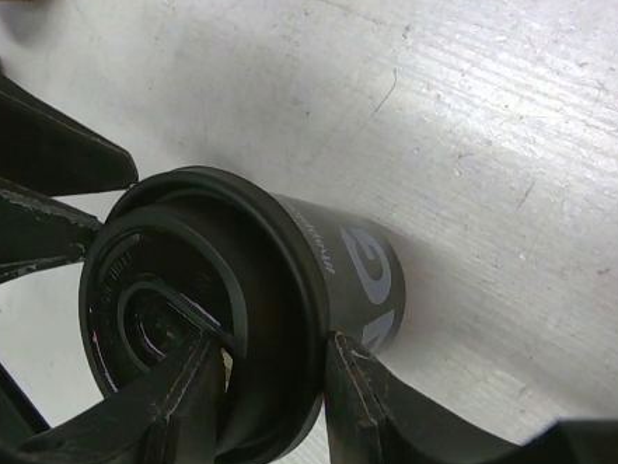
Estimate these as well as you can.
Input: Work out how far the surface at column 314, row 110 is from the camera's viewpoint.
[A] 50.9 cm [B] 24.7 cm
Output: [B] 24.7 cm
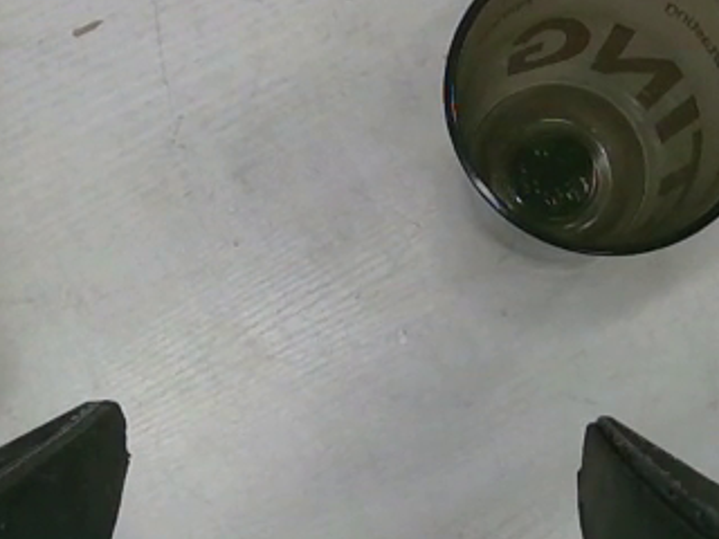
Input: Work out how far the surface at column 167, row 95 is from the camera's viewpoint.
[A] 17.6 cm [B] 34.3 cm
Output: [B] 34.3 cm
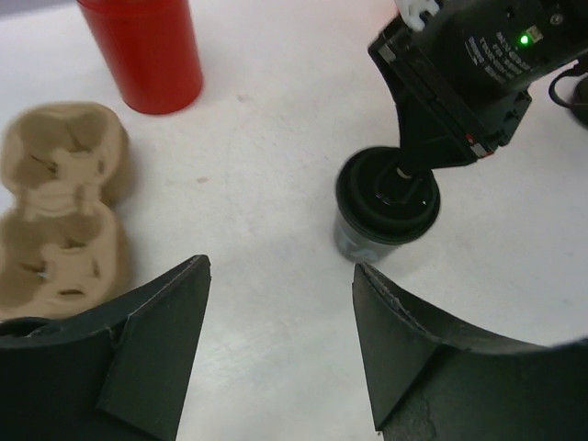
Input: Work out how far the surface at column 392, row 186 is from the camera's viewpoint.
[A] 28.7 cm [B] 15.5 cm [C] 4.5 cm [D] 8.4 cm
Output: [A] 28.7 cm
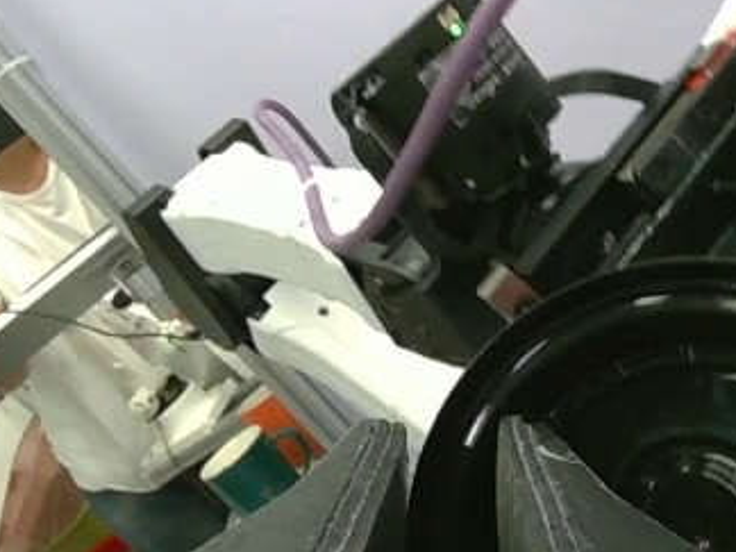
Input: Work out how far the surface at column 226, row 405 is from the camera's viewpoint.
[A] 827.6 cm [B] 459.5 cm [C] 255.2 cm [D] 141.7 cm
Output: [D] 141.7 cm
